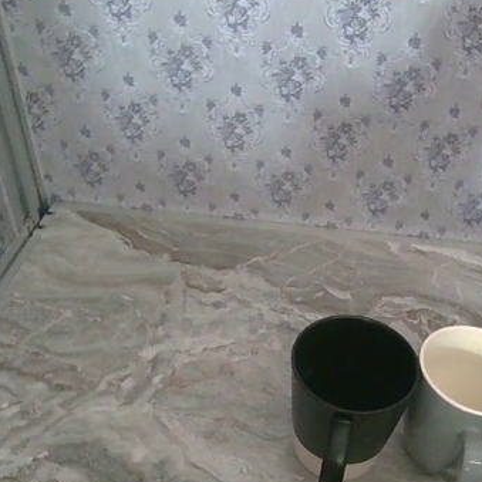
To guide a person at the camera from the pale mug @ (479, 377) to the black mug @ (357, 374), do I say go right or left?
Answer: Left.
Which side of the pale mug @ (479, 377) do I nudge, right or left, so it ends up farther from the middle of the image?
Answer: Left.
